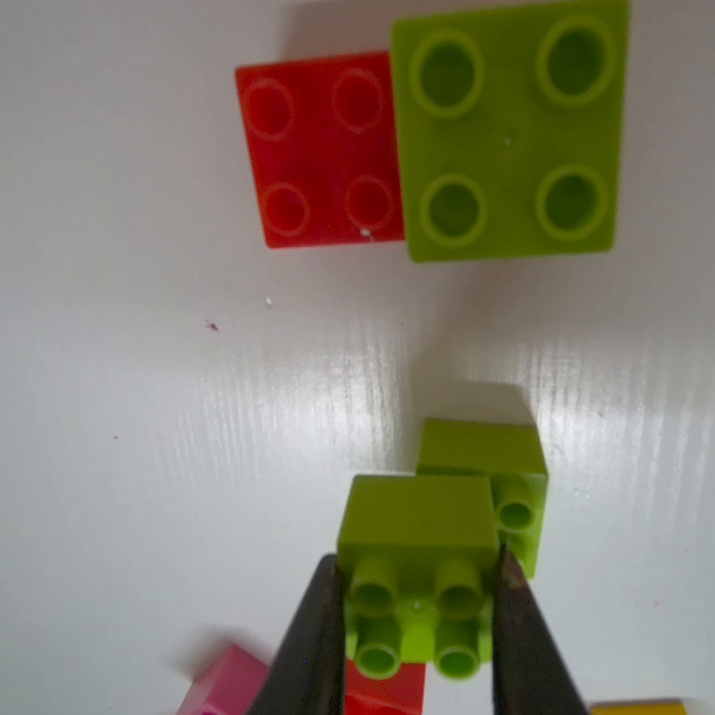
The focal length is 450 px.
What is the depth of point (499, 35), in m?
0.06
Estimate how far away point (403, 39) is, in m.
0.06
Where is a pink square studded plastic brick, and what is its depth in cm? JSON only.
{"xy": [222, 692], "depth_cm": 14.7}
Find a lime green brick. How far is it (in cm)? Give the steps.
Position in the image: (511, 78)
Opposite edges: (397, 137), (621, 122)
Span in pixels = sqrt((621 - 397)**2 + (137 - 122)**2) = 225 px
Real span ~ 3.2 cm
Depth = focal length * real span / span in pixels = 450 * 3.2 / 225 = 6.4 cm
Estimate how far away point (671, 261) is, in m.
0.10
